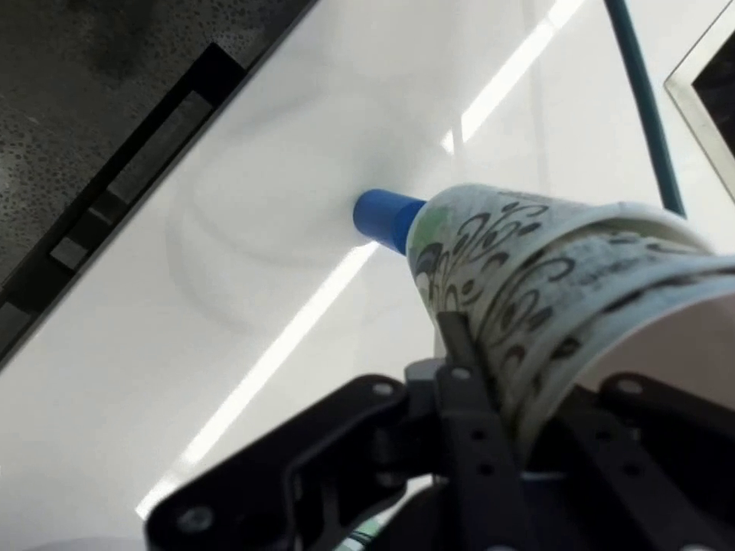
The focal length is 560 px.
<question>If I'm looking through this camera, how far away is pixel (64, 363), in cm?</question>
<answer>Approx. 29.2 cm.</answer>
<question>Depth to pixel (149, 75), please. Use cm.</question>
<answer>Approx. 105.6 cm.</answer>
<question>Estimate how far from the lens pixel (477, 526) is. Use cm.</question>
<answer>Approx. 7.4 cm.</answer>
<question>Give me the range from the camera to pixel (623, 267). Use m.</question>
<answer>Approx. 0.122 m.</answer>
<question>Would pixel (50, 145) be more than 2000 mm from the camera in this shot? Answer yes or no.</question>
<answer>No.</answer>
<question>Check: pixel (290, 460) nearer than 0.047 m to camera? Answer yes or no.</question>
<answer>No.</answer>
